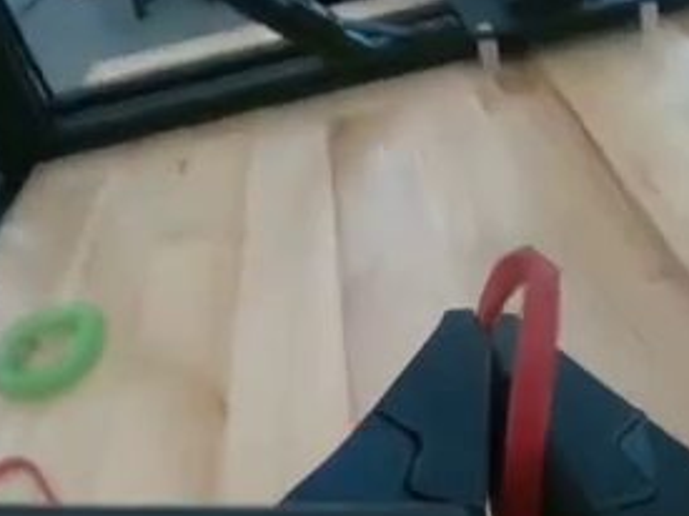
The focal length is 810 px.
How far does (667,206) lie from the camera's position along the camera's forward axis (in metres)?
0.34

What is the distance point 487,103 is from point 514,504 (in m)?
0.41

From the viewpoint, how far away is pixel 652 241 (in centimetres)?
32.9

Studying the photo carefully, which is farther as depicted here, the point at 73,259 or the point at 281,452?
the point at 73,259

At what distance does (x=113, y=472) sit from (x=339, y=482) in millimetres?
258

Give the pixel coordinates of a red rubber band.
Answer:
[534, 376]

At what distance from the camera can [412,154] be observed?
17.31 inches

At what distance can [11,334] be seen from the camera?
15.15 inches

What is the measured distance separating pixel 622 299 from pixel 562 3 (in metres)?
0.27

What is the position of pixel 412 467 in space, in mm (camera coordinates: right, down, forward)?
(6, 17, 66)

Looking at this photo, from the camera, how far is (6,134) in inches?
21.01

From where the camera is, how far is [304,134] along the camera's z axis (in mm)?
492

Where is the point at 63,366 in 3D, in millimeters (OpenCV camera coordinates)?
(-116, 45, 354)

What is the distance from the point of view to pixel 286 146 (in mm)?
485

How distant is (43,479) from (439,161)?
0.775ft

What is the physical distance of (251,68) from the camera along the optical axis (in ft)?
1.83

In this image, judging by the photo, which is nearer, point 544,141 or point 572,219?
point 572,219

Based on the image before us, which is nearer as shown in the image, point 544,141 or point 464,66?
point 544,141
